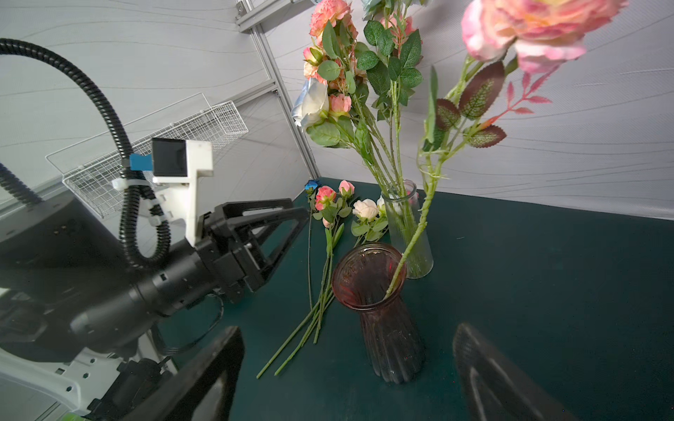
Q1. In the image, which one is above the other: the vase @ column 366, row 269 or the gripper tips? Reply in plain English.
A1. The vase @ column 366, row 269 appears above the gripper tips in the image.

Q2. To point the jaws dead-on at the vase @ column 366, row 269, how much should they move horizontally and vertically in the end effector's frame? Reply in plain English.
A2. Aligning the claw with the vase @ column 366, row 269 in the end effector's frame takes 3.0 centimetres right and 14.2 centimetres down.

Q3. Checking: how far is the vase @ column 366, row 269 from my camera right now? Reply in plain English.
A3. The camera's distance to the vase @ column 366, row 269 comes out to 34.3 centimetres.

